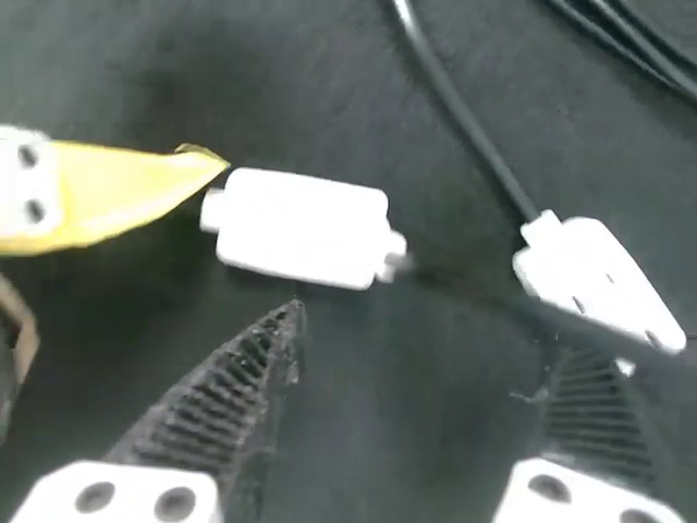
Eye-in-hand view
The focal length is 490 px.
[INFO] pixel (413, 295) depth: 0.168m.
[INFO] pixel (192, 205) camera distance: 0.161m.
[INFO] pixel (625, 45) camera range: 0.158m.
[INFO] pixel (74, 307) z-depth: 0.165m.
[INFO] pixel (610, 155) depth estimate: 0.163m.
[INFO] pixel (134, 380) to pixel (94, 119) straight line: 0.087m.
